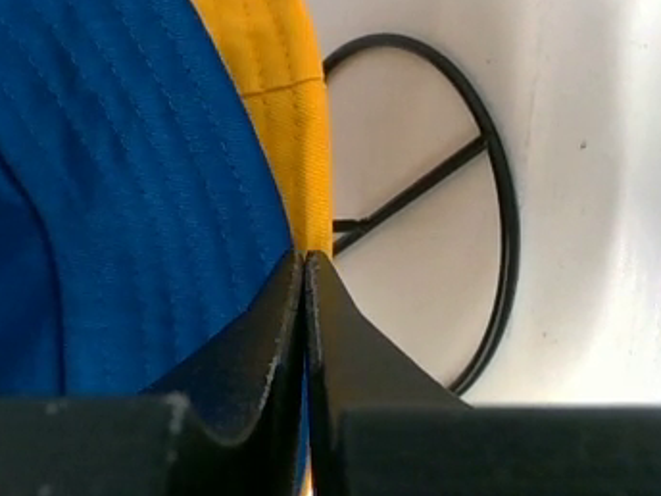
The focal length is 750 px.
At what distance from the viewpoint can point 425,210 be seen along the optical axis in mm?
264

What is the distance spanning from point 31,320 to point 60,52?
60mm

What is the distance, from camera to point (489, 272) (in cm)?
24.3

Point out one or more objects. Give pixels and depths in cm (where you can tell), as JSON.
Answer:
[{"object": "yellow brim", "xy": [239, 0], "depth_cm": 15.8}, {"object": "black wire stand", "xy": [510, 216]}, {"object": "navy brim", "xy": [104, 97], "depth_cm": 15.7}]

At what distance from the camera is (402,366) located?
93 mm

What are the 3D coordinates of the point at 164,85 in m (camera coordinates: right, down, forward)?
(-0.035, -0.034, 0.154)

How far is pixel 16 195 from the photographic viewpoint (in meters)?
0.165

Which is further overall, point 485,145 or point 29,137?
point 485,145

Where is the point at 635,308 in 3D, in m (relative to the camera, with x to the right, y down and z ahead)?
(0.081, 0.015, 0.204)

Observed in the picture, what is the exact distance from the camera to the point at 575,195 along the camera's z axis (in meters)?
0.213

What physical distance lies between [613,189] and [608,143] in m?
0.013

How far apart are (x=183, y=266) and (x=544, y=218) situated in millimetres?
114

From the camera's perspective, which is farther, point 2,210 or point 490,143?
point 490,143

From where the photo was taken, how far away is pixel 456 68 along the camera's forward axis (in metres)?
0.245

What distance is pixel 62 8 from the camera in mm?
155

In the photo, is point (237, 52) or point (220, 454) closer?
point (220, 454)

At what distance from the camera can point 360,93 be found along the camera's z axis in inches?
11.43

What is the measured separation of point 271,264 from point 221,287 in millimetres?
12
